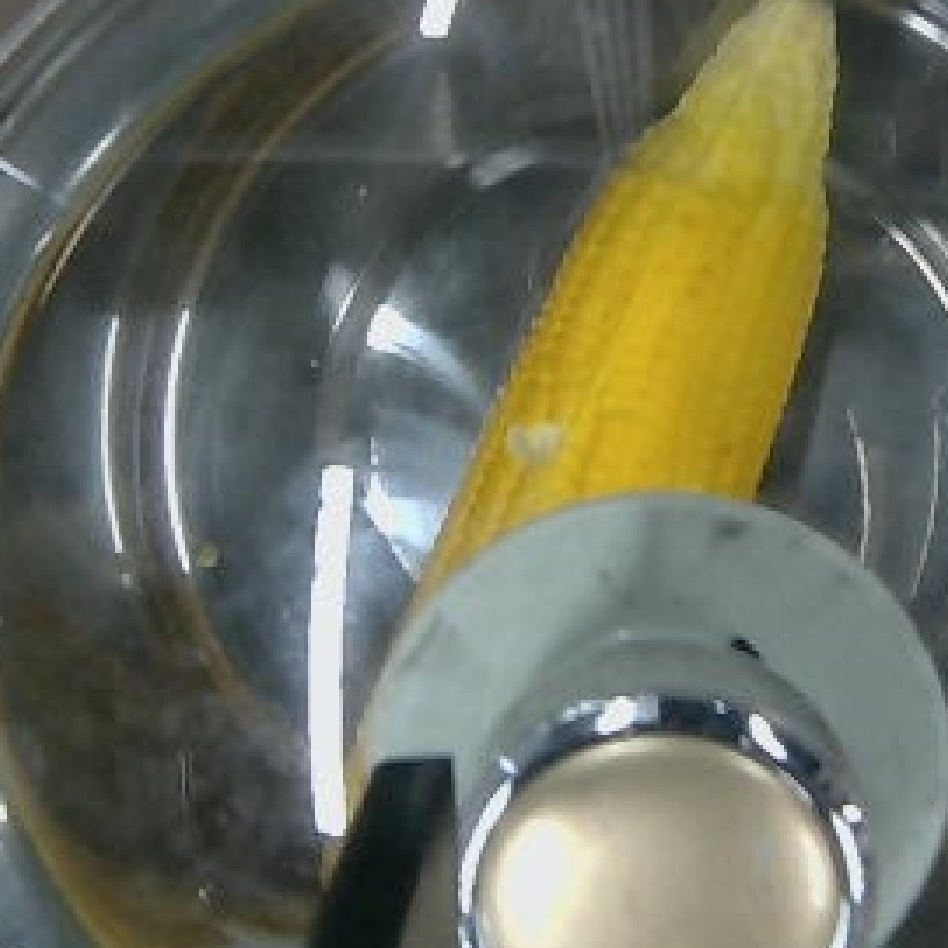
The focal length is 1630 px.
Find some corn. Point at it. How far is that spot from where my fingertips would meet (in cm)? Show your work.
Where the fingertips would meet: at (774, 827), depth ≈ 16.0 cm
Corn: at (652, 379), depth ≈ 26.2 cm
Ahead = object depth - fingertip depth = 26.2 - 16.0 = 10.2 cm
Right of the fingertips ≈ -1.2 cm
Down from the fingertips ≈ -3.5 cm
Distance = sqrt(ahead^2 + right^2 + down^2) = sqrt(10.2^2 + (-1.2)^2 + (-3.5)^2) = 10.9 cm
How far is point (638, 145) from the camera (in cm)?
27.6
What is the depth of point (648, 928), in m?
0.164
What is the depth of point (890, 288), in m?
0.311
